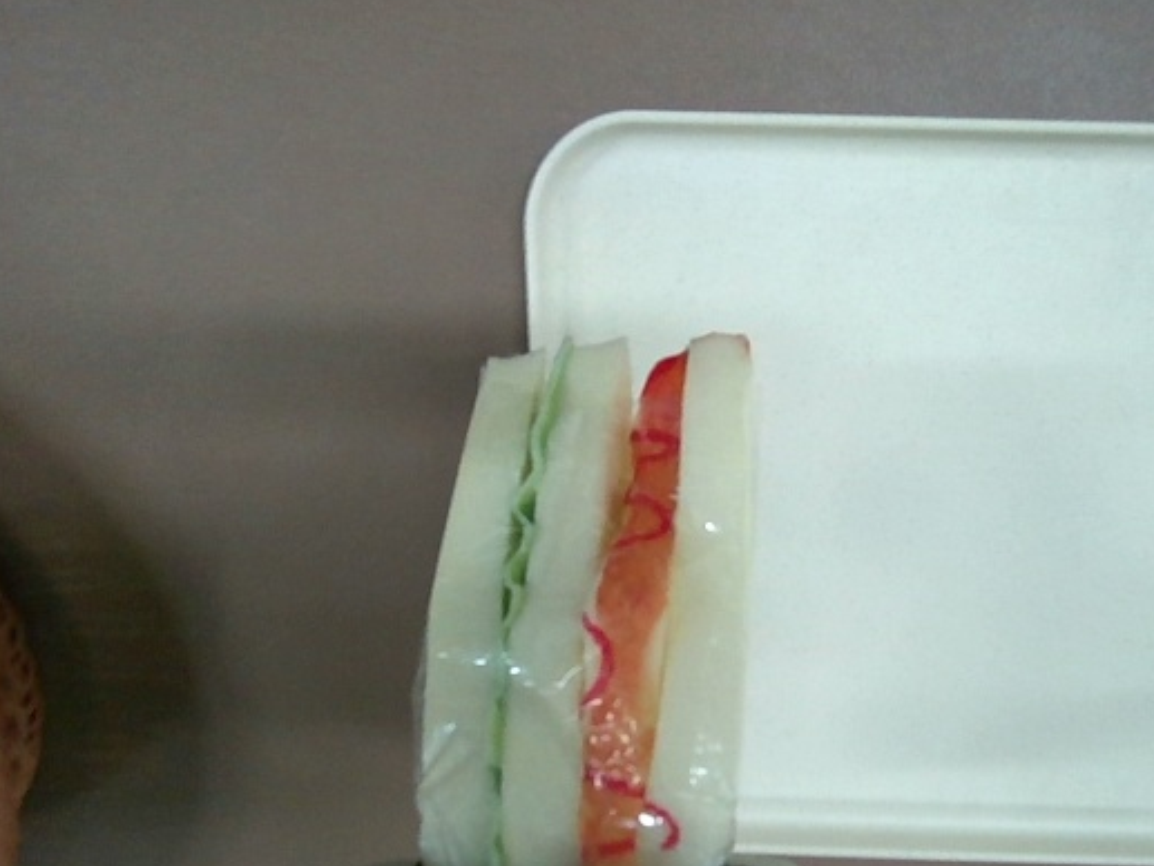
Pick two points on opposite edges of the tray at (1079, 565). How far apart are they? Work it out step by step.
Actual size ≈ 27.5 cm
Edges: (957, 859), (975, 120)
Apparent size = √((975 − 957)² + (859 − 120)²) = 739 px
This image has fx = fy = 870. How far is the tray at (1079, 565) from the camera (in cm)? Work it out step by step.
Distance from the camera = focal length × actual size / apparent size = 870 × 27.5 / 739 = 32.4 cm
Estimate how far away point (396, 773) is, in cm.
35.5
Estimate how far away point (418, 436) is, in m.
0.31
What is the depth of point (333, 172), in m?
0.28
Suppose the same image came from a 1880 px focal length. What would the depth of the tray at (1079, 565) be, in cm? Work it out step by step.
Distance from the camera = focal length × actual size / apparent size = 1880 × 27.5 / 739 = 70.0 cm
